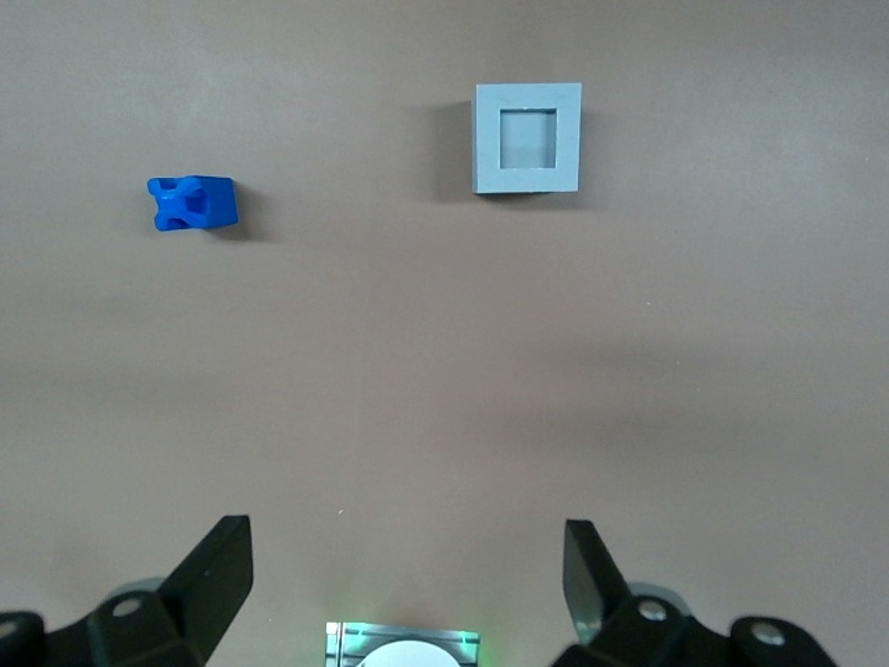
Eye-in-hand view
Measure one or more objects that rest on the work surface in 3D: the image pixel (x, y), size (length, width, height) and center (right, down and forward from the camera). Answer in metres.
blue plastic block: [188, 202], [0.066, 0.048, 0.065], [-0.240, -0.126, 0.516] m

